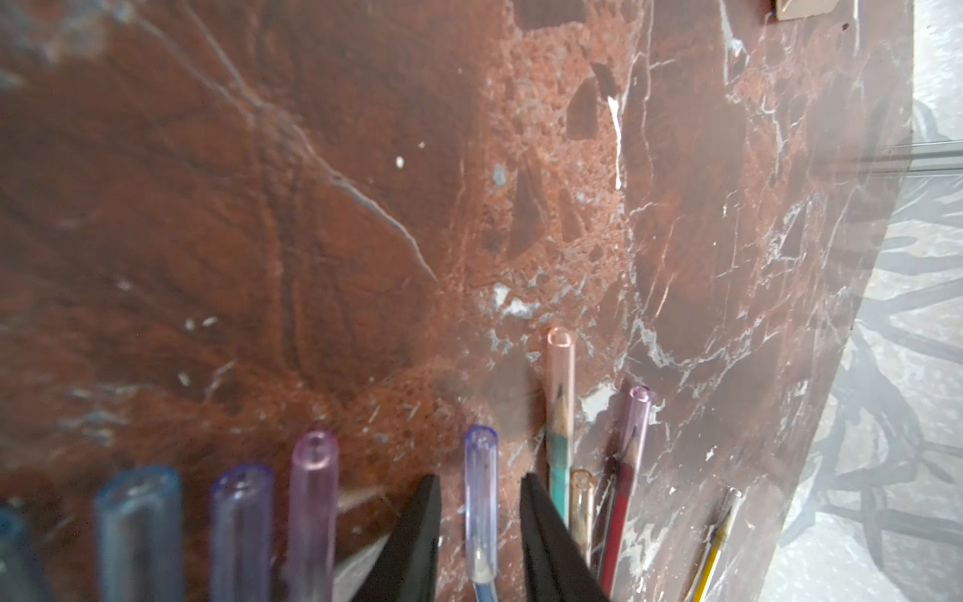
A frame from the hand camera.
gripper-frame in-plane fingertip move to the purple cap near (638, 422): 69 mm to the right and 22 mm down
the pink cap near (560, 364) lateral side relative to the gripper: right
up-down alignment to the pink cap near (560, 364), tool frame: 19 mm up
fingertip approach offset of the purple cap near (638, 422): 45 mm
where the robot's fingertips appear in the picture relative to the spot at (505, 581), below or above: above
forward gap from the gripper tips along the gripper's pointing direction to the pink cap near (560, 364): 29 mm
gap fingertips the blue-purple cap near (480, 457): 8 mm
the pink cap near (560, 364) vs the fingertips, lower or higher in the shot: higher
